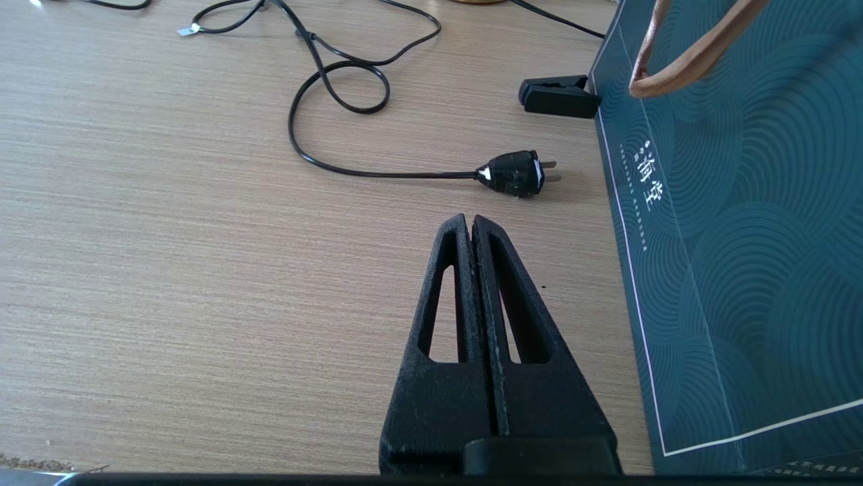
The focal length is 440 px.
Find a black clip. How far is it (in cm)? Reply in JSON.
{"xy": [549, 95], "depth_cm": 27.7}
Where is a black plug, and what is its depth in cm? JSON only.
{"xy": [514, 174], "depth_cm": 24.1}
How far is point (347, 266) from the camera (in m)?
0.226
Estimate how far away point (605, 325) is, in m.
0.217
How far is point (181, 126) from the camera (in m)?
0.273
